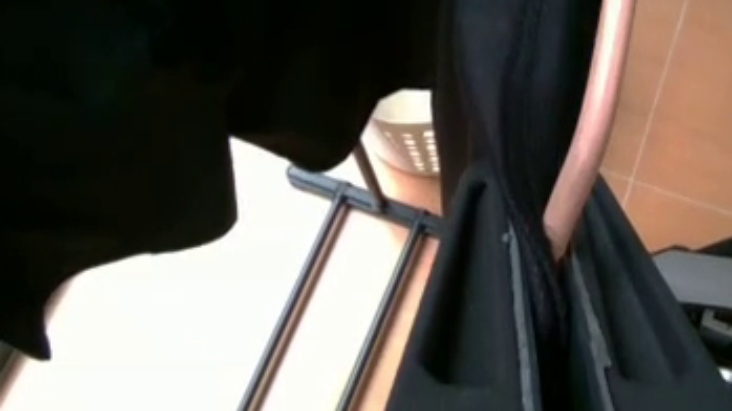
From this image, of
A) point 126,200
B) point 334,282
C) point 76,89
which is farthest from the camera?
point 334,282

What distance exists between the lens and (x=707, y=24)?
4.621ft

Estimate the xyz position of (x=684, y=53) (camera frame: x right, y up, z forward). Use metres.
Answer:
(0.701, 0.337, 1.394)

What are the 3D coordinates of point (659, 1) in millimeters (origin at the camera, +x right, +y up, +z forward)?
(666, 468, 1448)

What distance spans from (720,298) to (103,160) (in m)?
0.86

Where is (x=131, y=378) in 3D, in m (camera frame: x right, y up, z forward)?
(-0.437, -0.330, 1.367)

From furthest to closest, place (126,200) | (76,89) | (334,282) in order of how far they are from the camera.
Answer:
(334,282) → (126,200) → (76,89)

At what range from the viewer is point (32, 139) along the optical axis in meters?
0.49

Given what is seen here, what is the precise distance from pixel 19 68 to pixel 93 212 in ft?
0.62

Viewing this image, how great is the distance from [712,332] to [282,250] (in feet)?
2.69

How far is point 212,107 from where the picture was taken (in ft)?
1.76

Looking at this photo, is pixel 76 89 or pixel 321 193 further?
pixel 321 193

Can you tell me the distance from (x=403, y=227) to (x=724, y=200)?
0.65 meters

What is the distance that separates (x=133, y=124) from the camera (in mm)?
506

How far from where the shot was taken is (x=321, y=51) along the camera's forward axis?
1.778ft

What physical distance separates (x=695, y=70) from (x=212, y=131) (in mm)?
1181

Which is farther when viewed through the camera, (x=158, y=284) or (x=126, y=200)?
(x=158, y=284)

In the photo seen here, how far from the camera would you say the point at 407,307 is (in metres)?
1.29

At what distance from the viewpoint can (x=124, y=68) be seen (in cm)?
44.5

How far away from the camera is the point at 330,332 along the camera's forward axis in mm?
1316

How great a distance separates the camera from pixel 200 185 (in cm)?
64.0

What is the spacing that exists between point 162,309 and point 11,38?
3.452 feet

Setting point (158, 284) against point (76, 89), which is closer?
point (76, 89)
